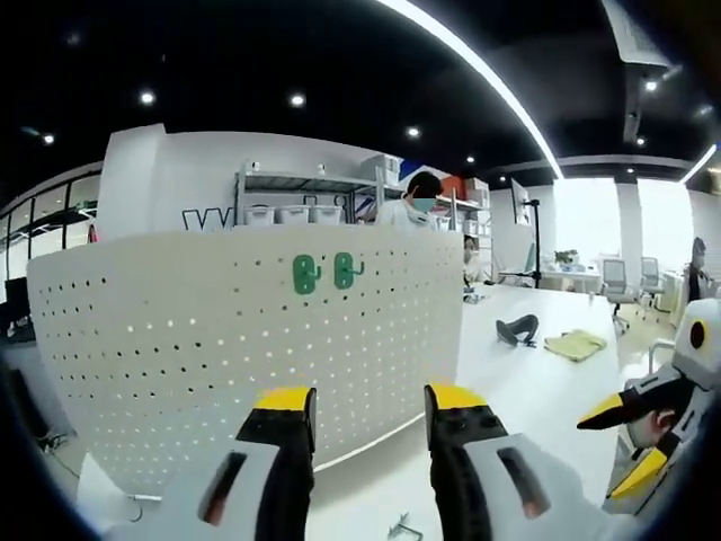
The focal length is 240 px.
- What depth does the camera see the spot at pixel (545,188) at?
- Approx. 417.4 cm.
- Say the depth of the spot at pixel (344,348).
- Approx. 29.9 cm.
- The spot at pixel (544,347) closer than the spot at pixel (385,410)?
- No.
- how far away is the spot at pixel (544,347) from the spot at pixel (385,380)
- Approx. 64.3 cm.
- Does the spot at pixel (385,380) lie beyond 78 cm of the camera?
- No.
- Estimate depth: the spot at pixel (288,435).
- Approx. 6.5 cm.
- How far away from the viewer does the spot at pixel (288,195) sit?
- Approx. 259.1 cm.
